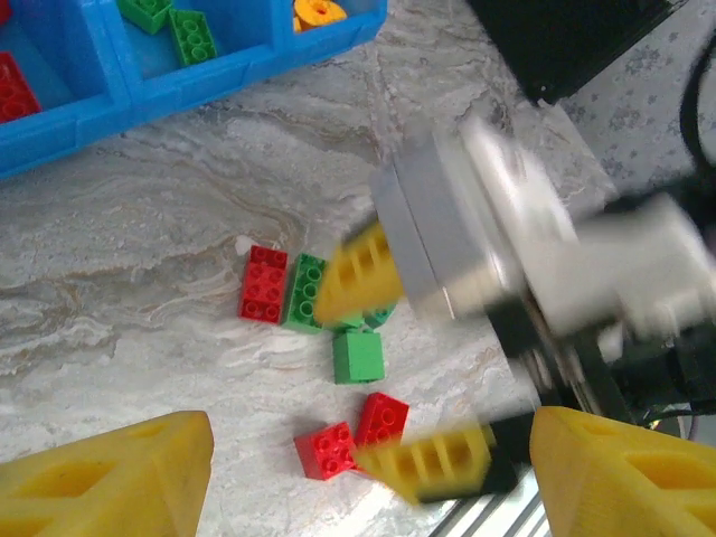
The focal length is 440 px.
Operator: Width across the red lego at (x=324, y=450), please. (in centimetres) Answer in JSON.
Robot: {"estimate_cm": 4}
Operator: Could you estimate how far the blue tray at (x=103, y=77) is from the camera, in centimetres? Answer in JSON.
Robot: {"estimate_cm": 30}
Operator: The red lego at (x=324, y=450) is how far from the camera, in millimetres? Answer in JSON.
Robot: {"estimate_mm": 312}
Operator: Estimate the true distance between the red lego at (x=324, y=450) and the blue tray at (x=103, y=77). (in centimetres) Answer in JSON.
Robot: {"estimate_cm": 30}
